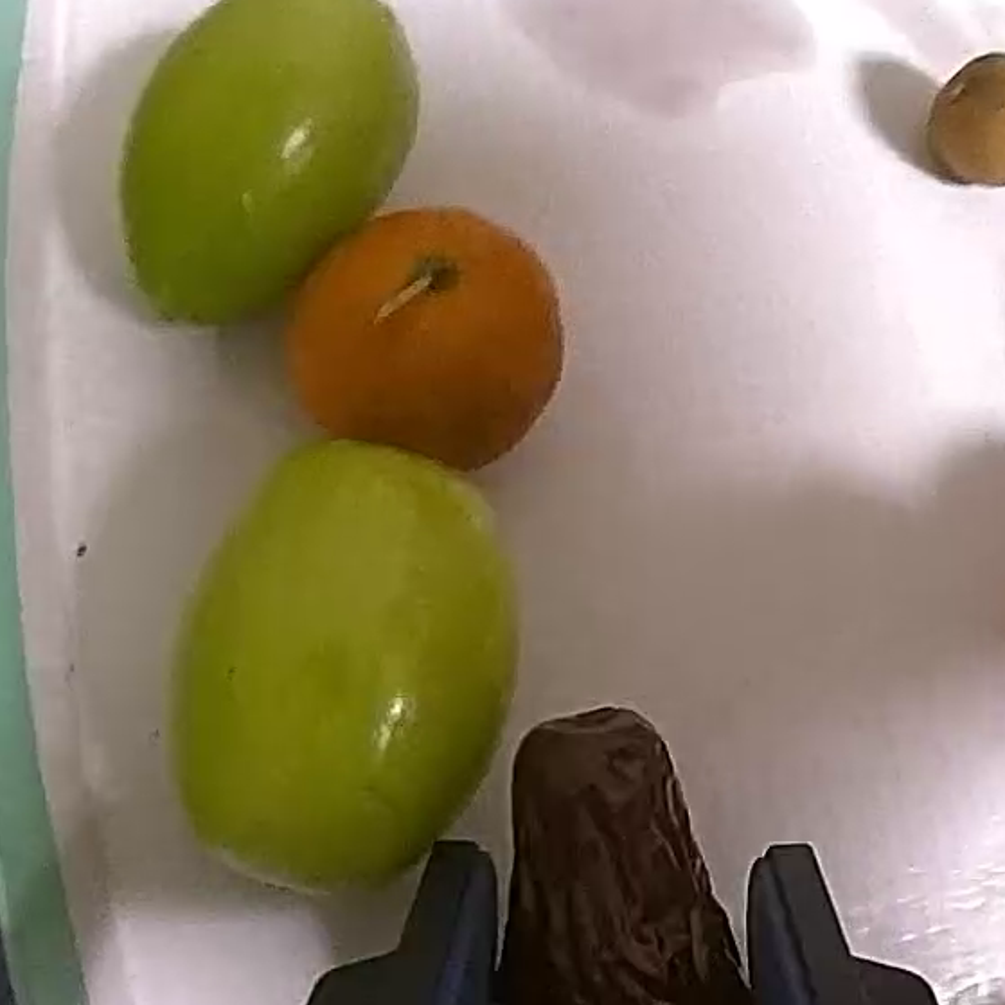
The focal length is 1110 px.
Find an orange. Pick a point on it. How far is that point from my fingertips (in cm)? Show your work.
Where the fingertips would meet: at (604, 868), depth ≈ 13.1 cm
Orange: at (425, 335), depth ≈ 12.9 cm
Ahead = object depth - fingertip depth = 12.9 - 13.1 = -0.2 cm
Right of the fingertips ≈ -2.1 cm
Down from the fingertips ≈ -6.4 cm
Straight-line distance = √(ahead² + right² + down²) = √((-0.2)² + (-2.1)² + (-6.4)²) = 6.7 cm
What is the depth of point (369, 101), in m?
0.133
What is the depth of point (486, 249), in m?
0.136
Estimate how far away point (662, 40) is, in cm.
18.7
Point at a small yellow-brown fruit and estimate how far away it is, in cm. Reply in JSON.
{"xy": [995, 124], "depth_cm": 18.1}
